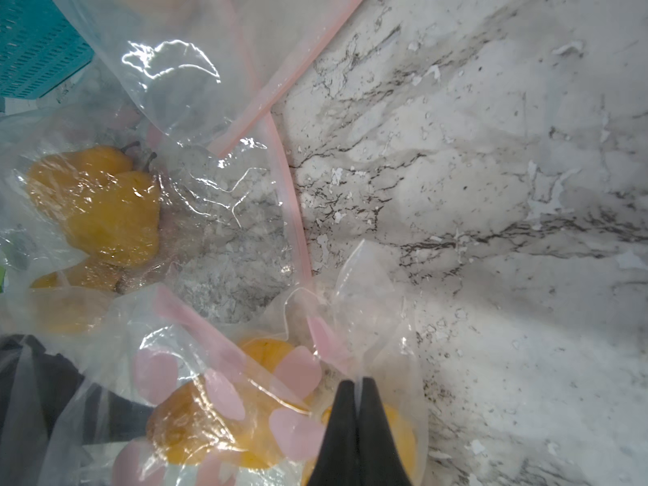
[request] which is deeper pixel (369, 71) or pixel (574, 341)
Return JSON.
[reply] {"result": "pixel (369, 71)"}
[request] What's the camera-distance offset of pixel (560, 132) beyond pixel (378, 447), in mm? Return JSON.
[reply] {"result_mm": 53}
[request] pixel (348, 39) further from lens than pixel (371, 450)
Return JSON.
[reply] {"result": true}
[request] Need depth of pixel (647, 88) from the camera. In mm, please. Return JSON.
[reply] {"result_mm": 102}
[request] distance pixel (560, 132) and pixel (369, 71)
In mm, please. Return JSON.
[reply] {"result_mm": 109}
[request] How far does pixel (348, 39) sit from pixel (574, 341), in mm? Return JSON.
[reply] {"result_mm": 202}
